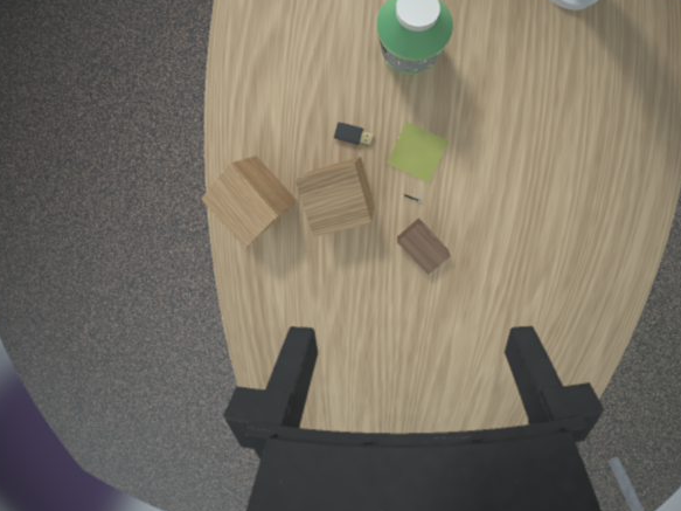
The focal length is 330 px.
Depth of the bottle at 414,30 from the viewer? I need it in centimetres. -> Estimated at 19.9 cm.
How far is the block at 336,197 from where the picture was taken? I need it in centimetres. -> Roughly 31.5 cm.
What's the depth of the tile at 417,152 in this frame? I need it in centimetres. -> Its depth is about 34.1 cm.
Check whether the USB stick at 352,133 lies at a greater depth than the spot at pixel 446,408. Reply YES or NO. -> NO
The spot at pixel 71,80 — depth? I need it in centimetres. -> I'd estimate 126.5 cm.
